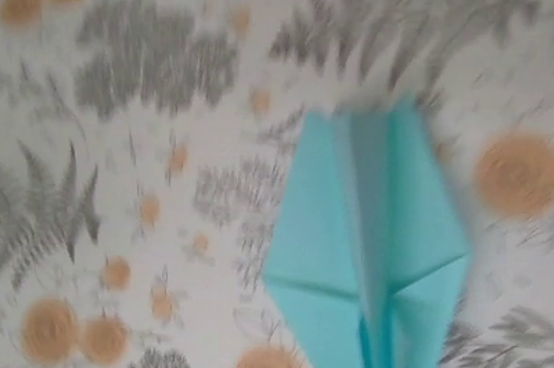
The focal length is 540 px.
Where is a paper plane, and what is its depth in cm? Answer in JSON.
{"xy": [367, 262], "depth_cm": 26.2}
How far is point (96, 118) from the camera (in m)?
0.35
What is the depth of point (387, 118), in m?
0.29
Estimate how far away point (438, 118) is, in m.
0.30
